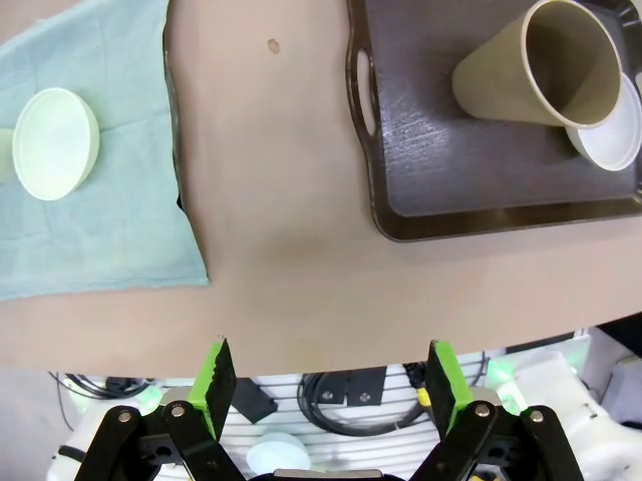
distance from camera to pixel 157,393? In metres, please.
0.586 m.
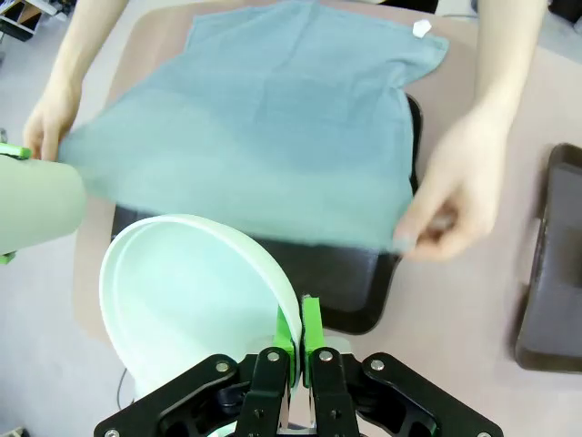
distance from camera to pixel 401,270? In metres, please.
0.376 m.
